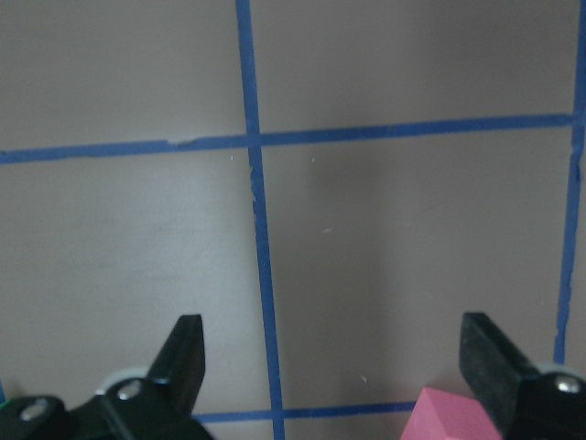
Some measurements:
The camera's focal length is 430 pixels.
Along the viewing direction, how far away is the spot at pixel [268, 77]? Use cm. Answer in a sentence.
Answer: The spot at pixel [268, 77] is at a depth of 31cm.
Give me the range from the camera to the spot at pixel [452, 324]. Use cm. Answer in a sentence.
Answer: From the viewpoint of this photo, the spot at pixel [452, 324] is 35cm away.
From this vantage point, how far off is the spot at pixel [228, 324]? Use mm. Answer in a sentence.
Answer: The spot at pixel [228, 324] is at a depth of 354mm.
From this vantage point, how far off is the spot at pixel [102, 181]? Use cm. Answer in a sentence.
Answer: The z-distance from the camera to the spot at pixel [102, 181] is 33cm.
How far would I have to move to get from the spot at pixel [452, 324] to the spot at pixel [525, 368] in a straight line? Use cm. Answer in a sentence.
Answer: The real-world distance between the spot at pixel [452, 324] and the spot at pixel [525, 368] is approximately 26cm.
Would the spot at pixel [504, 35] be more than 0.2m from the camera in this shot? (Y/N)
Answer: Y
